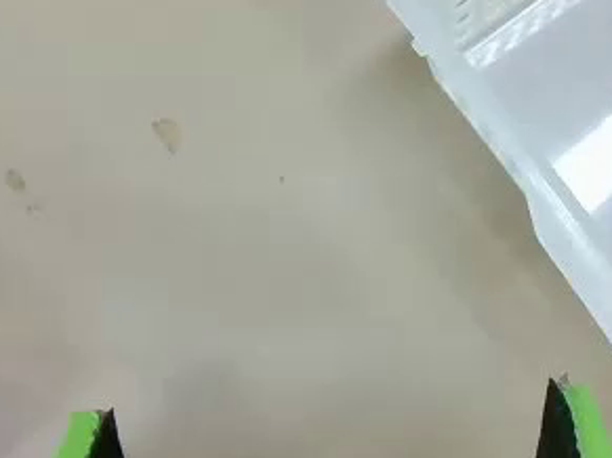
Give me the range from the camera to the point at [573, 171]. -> Around 23.8 centimeters.
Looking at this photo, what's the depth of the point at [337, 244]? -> Roughly 24.9 centimeters from the viewpoint.
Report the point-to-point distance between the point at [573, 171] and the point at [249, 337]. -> About 11.9 centimeters.
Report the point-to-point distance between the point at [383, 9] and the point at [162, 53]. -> My estimate is 8.0 centimeters.
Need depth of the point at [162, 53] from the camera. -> Somewhere near 26.3 centimeters.
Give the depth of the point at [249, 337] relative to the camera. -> Maybe 25.1 centimeters.
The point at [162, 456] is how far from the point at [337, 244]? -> approx 9.4 centimeters
